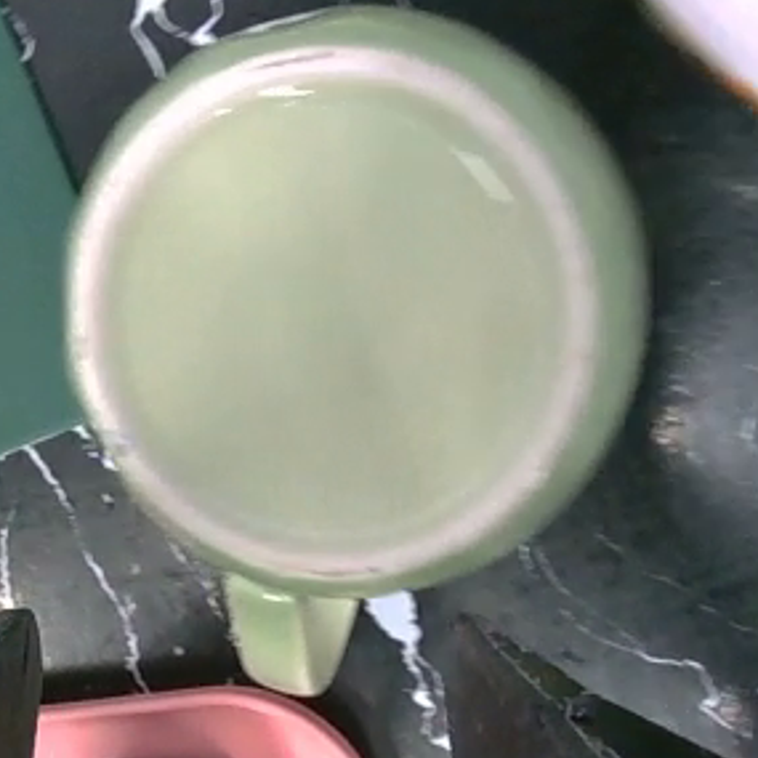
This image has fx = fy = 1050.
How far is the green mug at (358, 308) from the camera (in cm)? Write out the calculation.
Real size ≈ 7.7 cm
Edge pixels: (192, 59), (515, 544)
Size in the image = √((515 - 192)² + (544 - 59)²) = 583 px
Distance from the camera = focal length × real size / size in the image = 1050 × 7.7 / 583 = 13.9 cm
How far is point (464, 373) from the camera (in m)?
0.13
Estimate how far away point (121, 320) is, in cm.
14.5
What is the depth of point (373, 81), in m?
0.13
